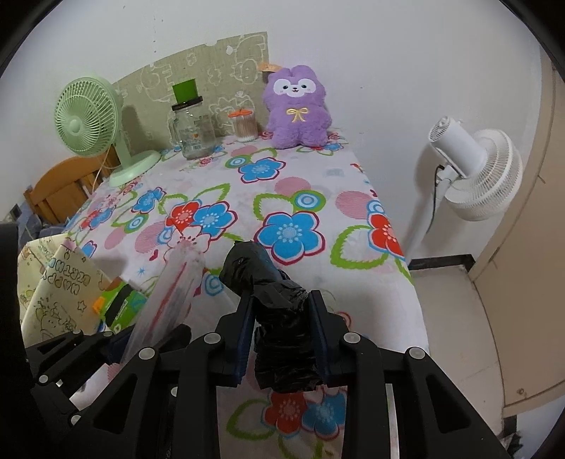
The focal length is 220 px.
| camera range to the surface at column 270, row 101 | 15.9 in |
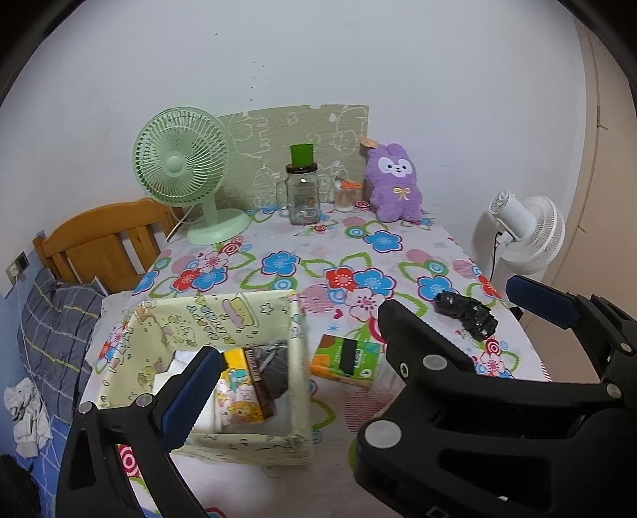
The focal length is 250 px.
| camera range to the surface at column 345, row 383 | 10.3 in |
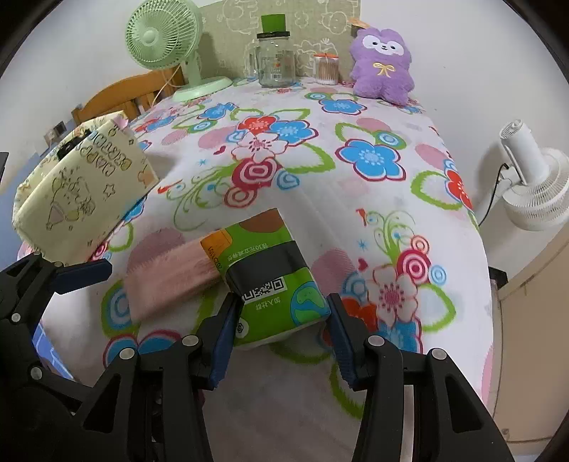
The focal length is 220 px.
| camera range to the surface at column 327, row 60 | 14.0 in |
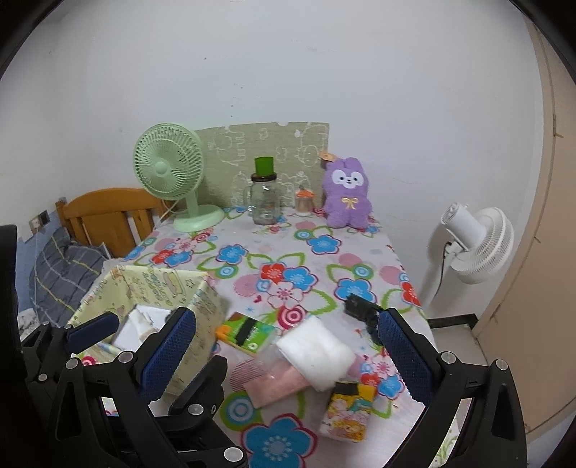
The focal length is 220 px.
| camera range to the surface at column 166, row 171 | 18.8 in |
